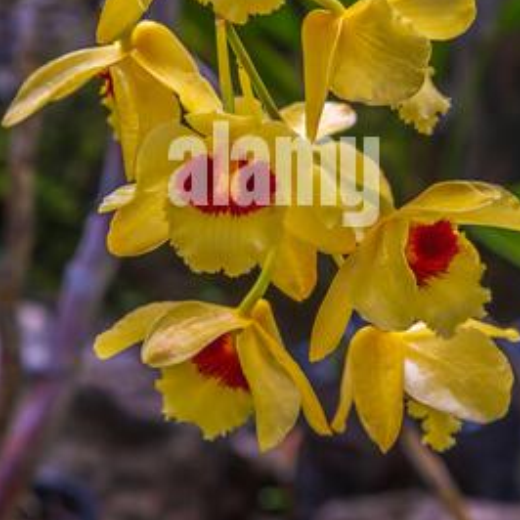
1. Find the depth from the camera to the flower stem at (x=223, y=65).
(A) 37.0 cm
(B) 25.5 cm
(A) 37.0 cm
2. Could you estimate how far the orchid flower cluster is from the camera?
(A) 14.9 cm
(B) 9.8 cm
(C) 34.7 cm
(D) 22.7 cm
(C) 34.7 cm
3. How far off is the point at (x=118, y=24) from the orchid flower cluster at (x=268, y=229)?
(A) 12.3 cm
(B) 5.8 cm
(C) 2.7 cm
(B) 5.8 cm
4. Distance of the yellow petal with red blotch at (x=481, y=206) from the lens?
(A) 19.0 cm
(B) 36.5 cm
(B) 36.5 cm
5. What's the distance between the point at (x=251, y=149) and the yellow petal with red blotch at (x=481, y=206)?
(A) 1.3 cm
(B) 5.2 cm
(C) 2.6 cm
(B) 5.2 cm
